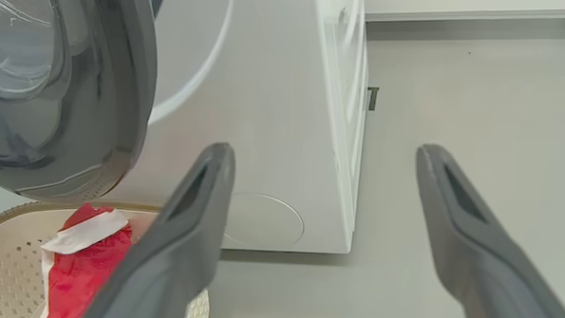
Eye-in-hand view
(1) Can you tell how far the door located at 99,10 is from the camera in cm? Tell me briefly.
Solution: The door located at 99,10 sits about 26.2 cm away.
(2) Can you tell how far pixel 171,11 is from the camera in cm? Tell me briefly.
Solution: Pixel 171,11 sits about 43.5 cm away.
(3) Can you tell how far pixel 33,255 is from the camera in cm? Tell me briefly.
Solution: Pixel 33,255 sits about 60.5 cm away.
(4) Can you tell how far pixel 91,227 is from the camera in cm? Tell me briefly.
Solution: Pixel 91,227 sits about 49.1 cm away.
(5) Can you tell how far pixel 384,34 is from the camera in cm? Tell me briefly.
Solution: Pixel 384,34 sits about 113.0 cm away.
